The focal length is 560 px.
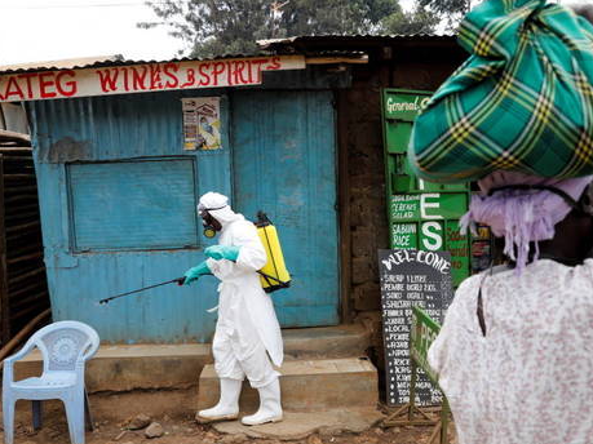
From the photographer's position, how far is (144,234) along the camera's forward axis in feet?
19.4

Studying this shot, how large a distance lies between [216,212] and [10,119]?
791cm

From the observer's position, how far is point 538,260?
99cm

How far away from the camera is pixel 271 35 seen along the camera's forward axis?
78.5 feet

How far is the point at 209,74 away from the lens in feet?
16.8

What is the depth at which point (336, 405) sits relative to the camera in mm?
5181

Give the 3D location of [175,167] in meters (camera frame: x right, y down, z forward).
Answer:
(-1.25, -0.57, 5.84)

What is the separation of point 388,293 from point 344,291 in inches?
26.5

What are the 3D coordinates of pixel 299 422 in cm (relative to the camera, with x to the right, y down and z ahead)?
(2, 177, 494)

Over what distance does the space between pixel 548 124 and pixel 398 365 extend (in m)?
4.71

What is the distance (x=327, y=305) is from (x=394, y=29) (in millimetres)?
20108

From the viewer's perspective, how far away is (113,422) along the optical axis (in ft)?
17.5

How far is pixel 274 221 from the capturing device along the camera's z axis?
5.90 m

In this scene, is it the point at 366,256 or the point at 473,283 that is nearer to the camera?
the point at 473,283

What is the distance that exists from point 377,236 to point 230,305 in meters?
1.85

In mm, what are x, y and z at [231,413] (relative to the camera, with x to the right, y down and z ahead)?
(-569, 1696, 4992)

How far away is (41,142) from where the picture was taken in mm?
5863

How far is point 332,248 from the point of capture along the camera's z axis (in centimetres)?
592

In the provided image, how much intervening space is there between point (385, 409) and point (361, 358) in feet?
1.82

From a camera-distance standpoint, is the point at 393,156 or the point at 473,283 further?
the point at 393,156
